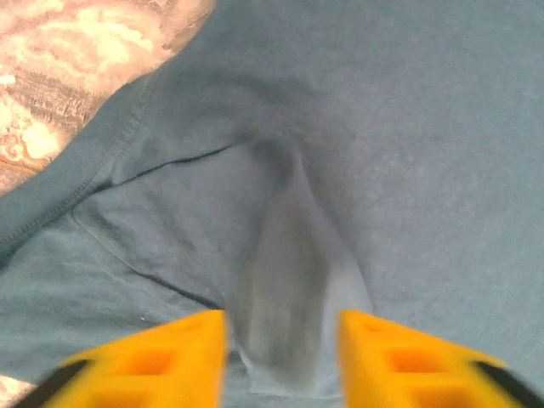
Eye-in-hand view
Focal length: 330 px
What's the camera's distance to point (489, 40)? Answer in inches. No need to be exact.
7 inches
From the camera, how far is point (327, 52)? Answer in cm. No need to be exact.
17 centimeters
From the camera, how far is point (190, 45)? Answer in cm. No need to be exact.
16 centimeters
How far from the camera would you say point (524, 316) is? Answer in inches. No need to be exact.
10 inches
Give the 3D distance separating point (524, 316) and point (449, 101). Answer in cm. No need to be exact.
17 centimeters
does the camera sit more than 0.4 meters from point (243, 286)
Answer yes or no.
no
